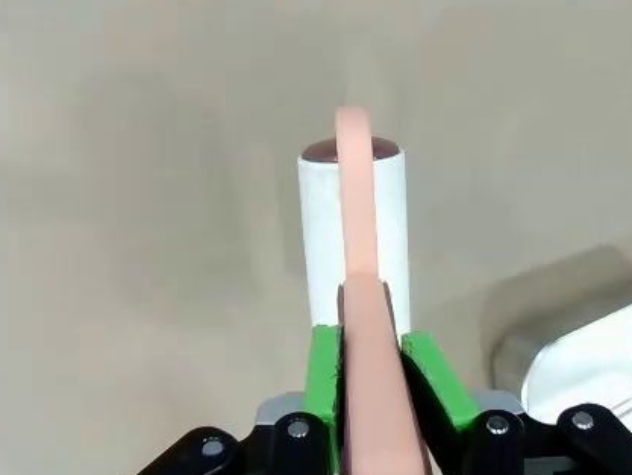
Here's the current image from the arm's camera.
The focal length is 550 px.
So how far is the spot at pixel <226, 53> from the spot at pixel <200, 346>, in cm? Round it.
Roughly 17 centimetres.
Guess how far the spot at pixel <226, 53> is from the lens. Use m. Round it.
Roughly 0.29 metres.
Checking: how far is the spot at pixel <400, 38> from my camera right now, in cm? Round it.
Roughly 31 centimetres.
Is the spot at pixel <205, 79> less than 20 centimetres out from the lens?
No.
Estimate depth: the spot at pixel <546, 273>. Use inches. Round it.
Roughly 14 inches.
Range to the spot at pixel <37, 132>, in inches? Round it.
Roughly 11 inches.
